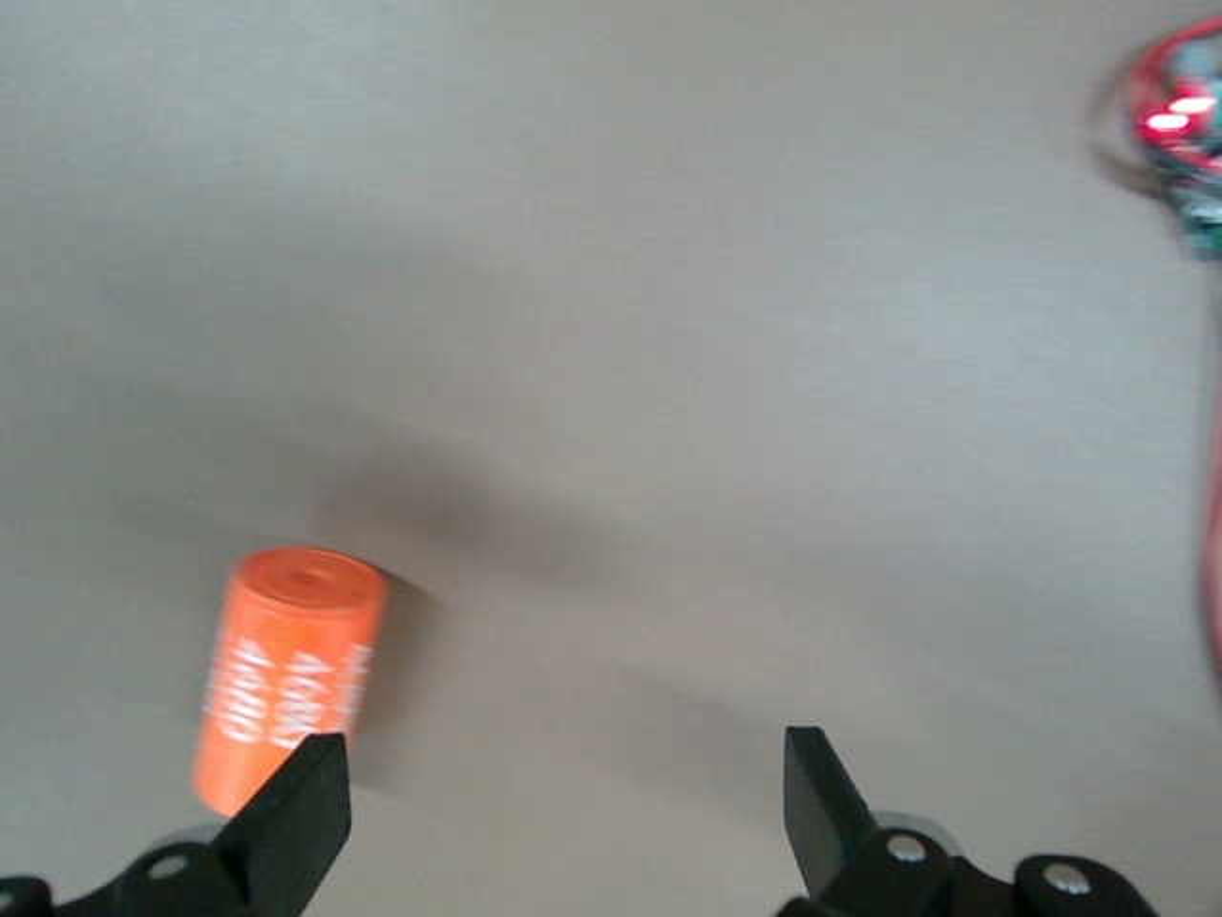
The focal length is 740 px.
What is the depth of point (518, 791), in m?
0.288
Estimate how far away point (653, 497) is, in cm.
26.0
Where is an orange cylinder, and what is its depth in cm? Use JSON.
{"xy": [302, 606], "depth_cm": 22.9}
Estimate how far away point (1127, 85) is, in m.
0.226
